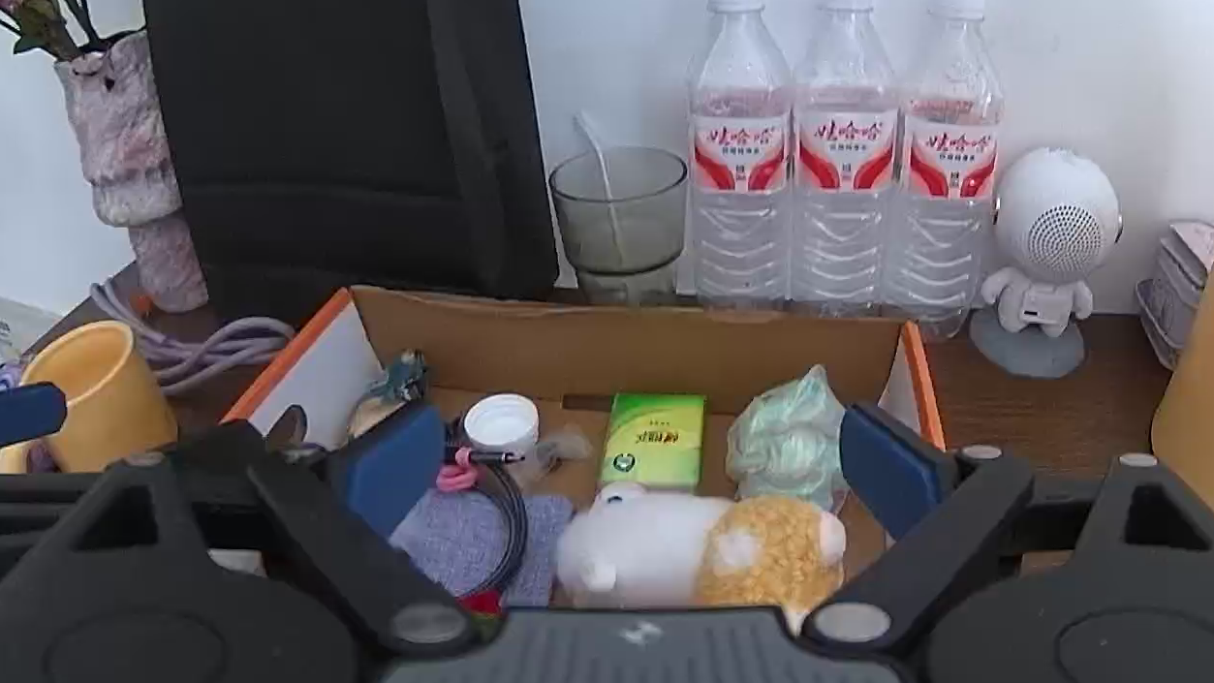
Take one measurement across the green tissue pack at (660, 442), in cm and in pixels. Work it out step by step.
True size ≈ 5.0 cm
Edge pixels: (605, 440), (703, 444)
Size in the image = √((703 - 605)² + (444 - 440)²) = 98 px
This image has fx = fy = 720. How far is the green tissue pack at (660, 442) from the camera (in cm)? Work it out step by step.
Distance = focal length × true size / size in the image = 720 × 5.0 / 98 = 36.7 cm
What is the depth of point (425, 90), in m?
0.365
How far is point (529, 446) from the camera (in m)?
0.376
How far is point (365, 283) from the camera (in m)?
0.446
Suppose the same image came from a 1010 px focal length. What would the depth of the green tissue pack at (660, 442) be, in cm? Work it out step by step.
Distance = focal length × true size / size in the image = 1010 × 5.0 / 98 = 51.5 cm
